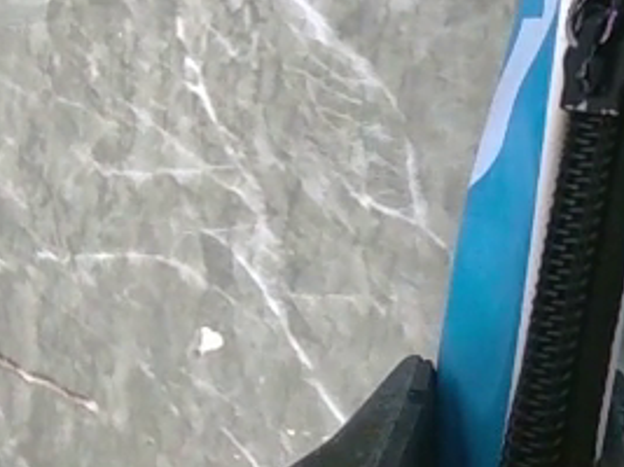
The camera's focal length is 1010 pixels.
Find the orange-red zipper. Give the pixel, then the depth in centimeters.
I'd need a view that shows the orange-red zipper, and this one doesn't.
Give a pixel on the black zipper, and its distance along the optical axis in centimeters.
x=604, y=71, 10.2 cm
